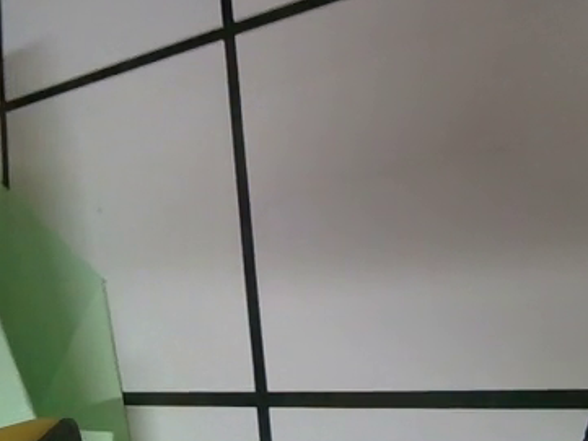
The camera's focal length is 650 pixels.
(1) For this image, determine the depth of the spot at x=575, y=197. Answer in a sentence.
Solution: Seen from the camera, the spot at x=575, y=197 lies at a depth of 0.131 m.
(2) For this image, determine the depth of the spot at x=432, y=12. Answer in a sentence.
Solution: Seen from the camera, the spot at x=432, y=12 lies at a depth of 0.148 m.
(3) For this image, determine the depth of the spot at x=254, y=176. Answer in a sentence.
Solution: Seen from the camera, the spot at x=254, y=176 lies at a depth of 0.172 m.
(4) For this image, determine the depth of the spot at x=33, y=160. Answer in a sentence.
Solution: Seen from the camera, the spot at x=33, y=160 lies at a depth of 0.220 m.
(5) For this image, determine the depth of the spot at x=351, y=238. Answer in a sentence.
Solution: Seen from the camera, the spot at x=351, y=238 lies at a depth of 0.157 m.
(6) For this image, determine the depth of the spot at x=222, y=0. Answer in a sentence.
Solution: Seen from the camera, the spot at x=222, y=0 lies at a depth of 0.180 m.
